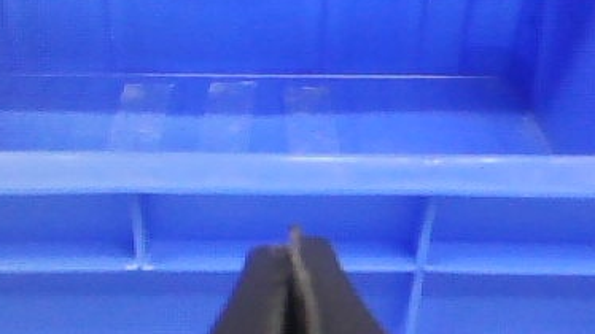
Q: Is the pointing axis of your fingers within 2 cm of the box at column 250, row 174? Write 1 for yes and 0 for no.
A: 1
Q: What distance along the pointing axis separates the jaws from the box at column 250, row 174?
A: Looks like 2 in.
